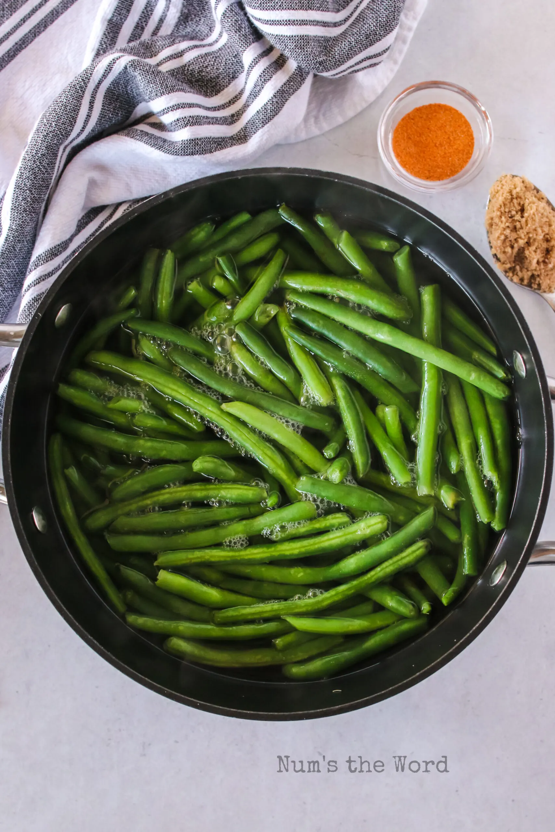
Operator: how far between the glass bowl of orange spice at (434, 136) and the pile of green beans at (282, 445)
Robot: That's roughly 21.4 centimetres.
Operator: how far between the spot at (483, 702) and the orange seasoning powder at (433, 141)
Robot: That's roughly 33.6 centimetres.
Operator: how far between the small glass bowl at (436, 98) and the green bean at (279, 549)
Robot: That's roughly 29.6 centimetres.
